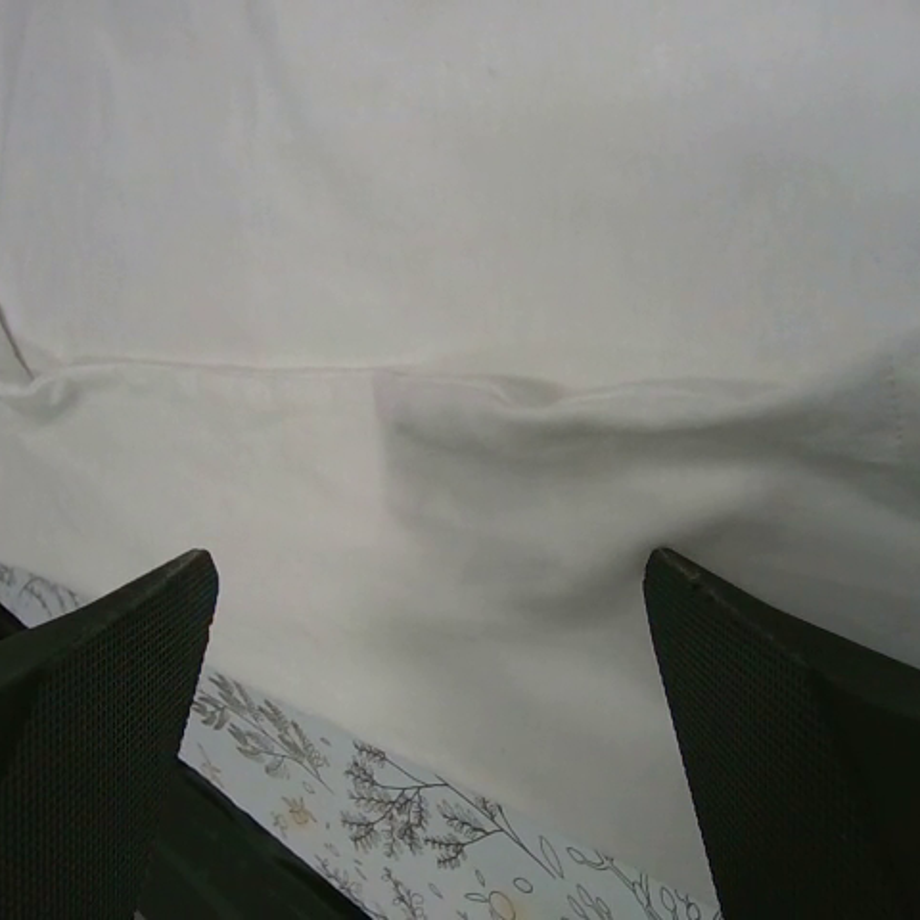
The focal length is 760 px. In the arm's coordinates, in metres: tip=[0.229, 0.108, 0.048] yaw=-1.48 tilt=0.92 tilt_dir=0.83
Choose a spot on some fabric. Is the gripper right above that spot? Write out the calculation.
Fabric: pixel (424, 307)
Going straight down, the gripper lands at: (537, 520)
Gap right in the picture ≈ -0.034 m
Gap up in the picture ≈ 0.048 m
Picture right, in the arm's axes = (cos(yaw), sin(yaw)) = (cos(-1.48), sin(-1.48)) = (0.091, -0.996)
Picture up, in the arm's axes = (-sin(yaw), cos(yaw)) = (0.996, 0.091)
Move = gap right · picture right + gap up · picture up = -0.034 · (0.091, -0.996) + 0.048 · (0.996, 0.091) = (0.045, 0.038) m
Target = tip + move = (0.229, 0.108) + (0.045, 0.038) = (0.274, 0.146) m
Length of the move = √(0.045² + 0.038²) = 0.059 m
Lined up (within 0.02 m)? 0.059 ≥ 0.02, so no
